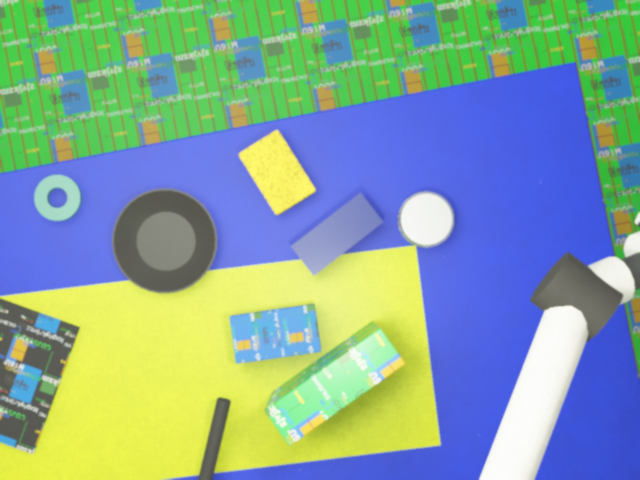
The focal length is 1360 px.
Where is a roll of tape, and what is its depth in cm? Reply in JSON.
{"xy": [45, 194], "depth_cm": 209.0}
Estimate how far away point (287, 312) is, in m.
2.03
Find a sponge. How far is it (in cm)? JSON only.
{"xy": [277, 172], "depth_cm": 207.6}
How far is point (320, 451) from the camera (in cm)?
209.9
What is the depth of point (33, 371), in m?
2.09
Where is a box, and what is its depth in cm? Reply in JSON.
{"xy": [332, 382], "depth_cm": 180.5}
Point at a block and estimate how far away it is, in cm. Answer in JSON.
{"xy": [337, 234], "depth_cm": 205.7}
